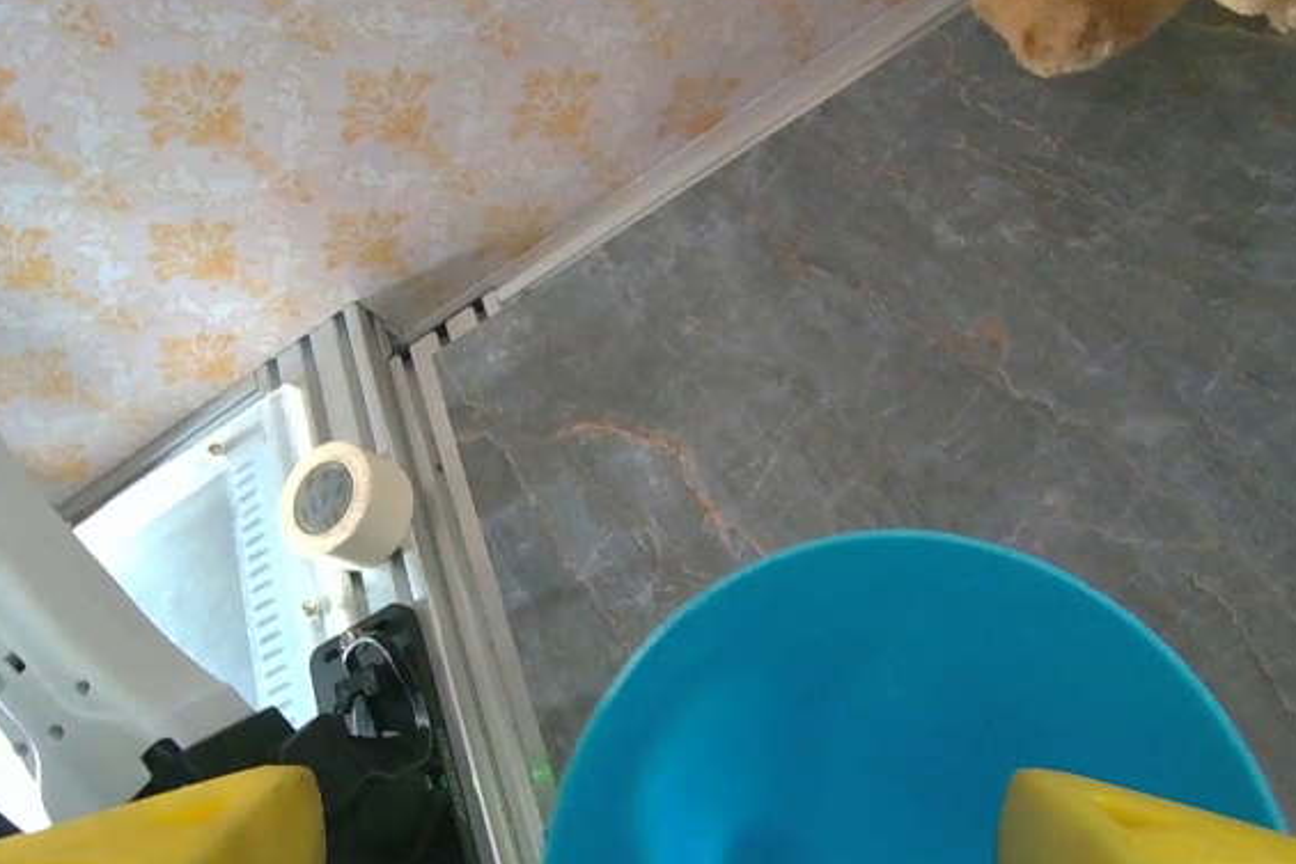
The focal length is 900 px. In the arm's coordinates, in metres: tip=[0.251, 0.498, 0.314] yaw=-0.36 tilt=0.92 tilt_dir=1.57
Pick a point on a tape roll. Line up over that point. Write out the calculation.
Tape roll: pixel (345, 500)
Spot straight below the gripper: (776, 817)
Error right in the picture ≈ -0.309 m
Error up in the picture ≈ 0.170 m
Picture right, in the arm's axes = (cos(yaw), sin(yaw)) = (cos(-0.36), sin(-0.36)) = (0.936, -0.352)
Picture up, in the arm's axes = (-sin(yaw), cos(yaw)) = (0.352, 0.936)
Move = error right × picture right + error up × picture up = -0.309 × (0.936, -0.352) + 0.170 × (0.352, 0.936) = (-0.229, 0.268) m
Target = tip + move = (0.251, 0.498) + (-0.229, 0.268) = (0.022, 0.766) m
Length of the move = √((-0.229)² + 0.268²) = 0.353 m
Lined up to begin with (within 0.02 m)? 0.353 ≥ 0.02, so no
